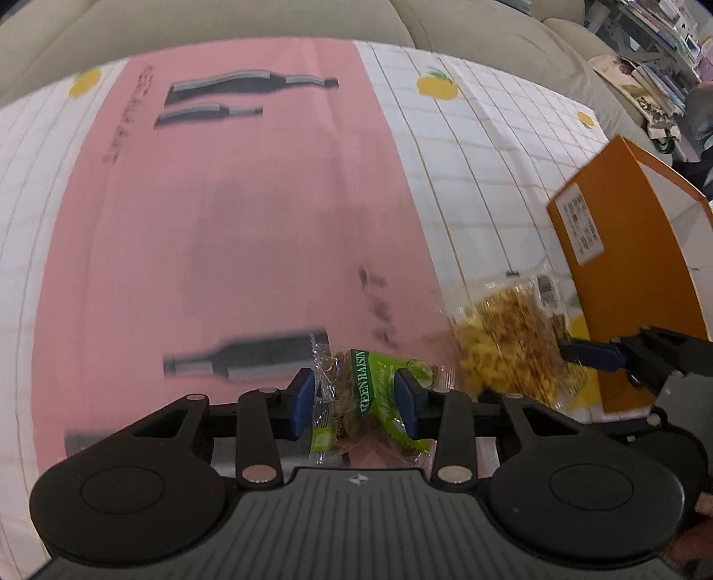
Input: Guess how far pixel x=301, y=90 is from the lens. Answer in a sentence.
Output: The estimated depth of pixel x=301, y=90 from the camera is 10.9 inches.
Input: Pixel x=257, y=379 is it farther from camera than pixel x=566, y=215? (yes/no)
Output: No
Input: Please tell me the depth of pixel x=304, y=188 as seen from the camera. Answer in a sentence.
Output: The range from the camera to pixel x=304, y=188 is 9.2 inches.
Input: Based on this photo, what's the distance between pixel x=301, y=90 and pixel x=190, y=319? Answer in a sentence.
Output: The 3D distance between pixel x=301, y=90 and pixel x=190, y=319 comes to 9.4 inches.
